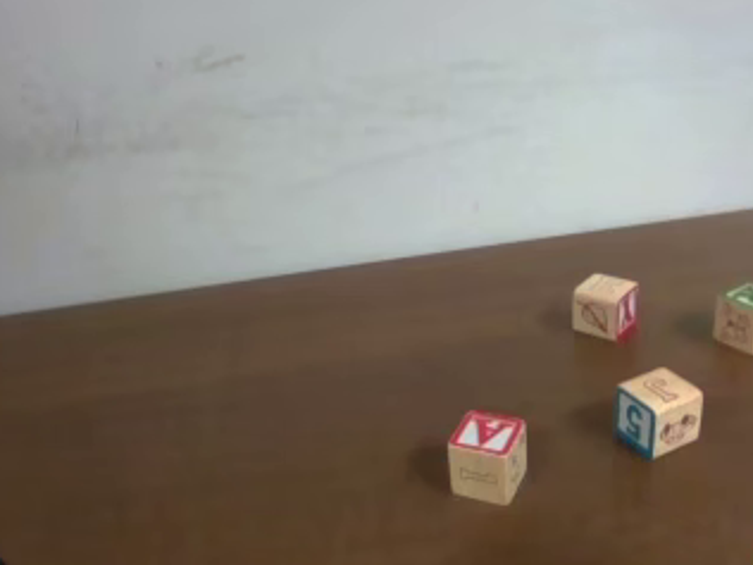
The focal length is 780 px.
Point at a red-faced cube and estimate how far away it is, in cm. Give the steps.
Pixel: (489, 439)
Edges: (487, 413), (487, 499)
Size in the image = 499 − 413 = 86 px
Actual size ≈ 4.1 cm
Distance = focal length × actual size ÷ size in the image = 780 × 4.1 ÷ 86 = 37.2 cm
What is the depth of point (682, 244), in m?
0.617
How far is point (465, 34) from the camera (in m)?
0.567
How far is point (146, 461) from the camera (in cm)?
42.9
